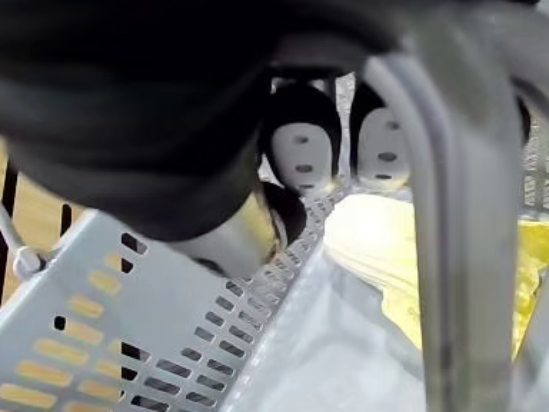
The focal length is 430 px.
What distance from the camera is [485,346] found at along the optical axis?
0.217 ft

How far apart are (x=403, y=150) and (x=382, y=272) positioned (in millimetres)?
233

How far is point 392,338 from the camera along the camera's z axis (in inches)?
12.63

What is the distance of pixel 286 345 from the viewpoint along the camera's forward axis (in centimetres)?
35.8

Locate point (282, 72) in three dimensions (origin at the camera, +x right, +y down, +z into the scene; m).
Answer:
(0.001, -0.021, 0.067)

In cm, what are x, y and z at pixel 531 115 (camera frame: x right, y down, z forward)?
(5.0, -1.8, 8.2)

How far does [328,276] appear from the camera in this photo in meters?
0.369

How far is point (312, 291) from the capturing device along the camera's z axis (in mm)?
370

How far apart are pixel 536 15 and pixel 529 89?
0.012m

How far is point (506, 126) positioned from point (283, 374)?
1.086 ft

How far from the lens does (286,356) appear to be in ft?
1.160

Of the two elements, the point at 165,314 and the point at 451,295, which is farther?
the point at 165,314

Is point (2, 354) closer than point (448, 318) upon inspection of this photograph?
No

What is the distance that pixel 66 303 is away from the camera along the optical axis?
0.244 m

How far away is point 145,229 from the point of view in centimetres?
7.9

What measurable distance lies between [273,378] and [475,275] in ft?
1.045

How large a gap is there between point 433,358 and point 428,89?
4.5 centimetres

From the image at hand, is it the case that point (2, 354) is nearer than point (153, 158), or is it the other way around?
point (153, 158)

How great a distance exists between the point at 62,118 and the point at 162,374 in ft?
0.934

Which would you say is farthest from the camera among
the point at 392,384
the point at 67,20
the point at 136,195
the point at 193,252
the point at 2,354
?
the point at 392,384

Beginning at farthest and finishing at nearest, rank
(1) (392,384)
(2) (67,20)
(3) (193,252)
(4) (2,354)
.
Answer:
1. (1) (392,384)
2. (4) (2,354)
3. (3) (193,252)
4. (2) (67,20)

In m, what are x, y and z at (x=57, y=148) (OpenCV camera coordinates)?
(-0.029, -0.008, 0.059)

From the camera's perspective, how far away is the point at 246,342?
35.8cm
